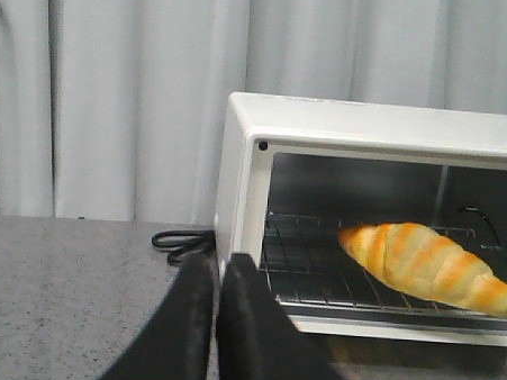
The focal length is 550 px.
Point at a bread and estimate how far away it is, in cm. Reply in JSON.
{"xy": [415, 260], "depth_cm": 46.4}
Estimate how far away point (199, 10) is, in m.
0.700
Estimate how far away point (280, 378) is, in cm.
6.6
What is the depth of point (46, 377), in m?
0.439
